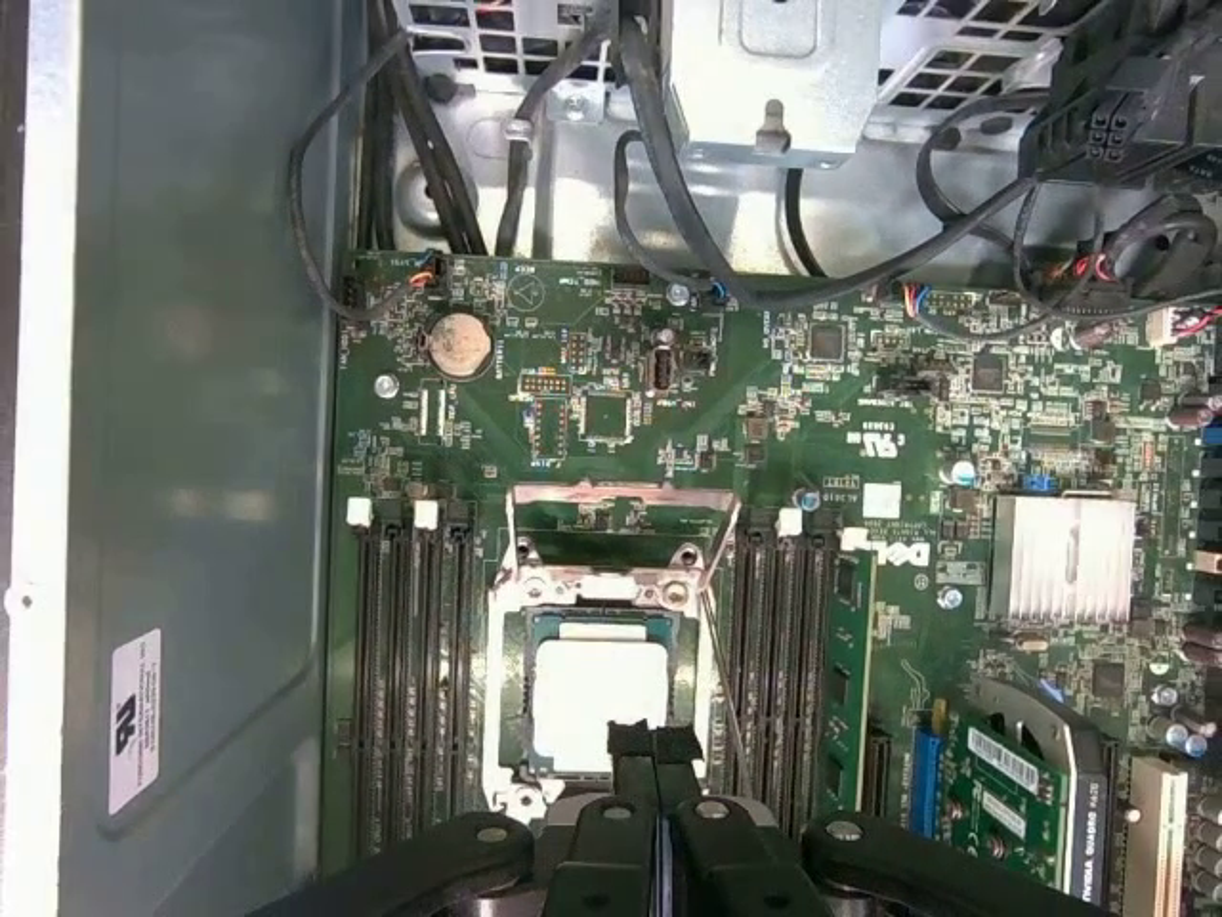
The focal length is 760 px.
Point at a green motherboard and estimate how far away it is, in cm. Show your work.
Location: (846, 459)
Endpoints: (331, 561), (1190, 585)
Size in the image = sqrt((1190 - 331)^2 + (585 - 561)^2) = 859 px
Physical size ≈ 30.5 cm
Distance from the camera = focal length * physical size / size in the image = 760 * 30.5 / 859 = 27.0 cm
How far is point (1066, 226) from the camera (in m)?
0.277
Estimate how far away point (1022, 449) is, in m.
0.267
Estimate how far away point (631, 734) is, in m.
0.155
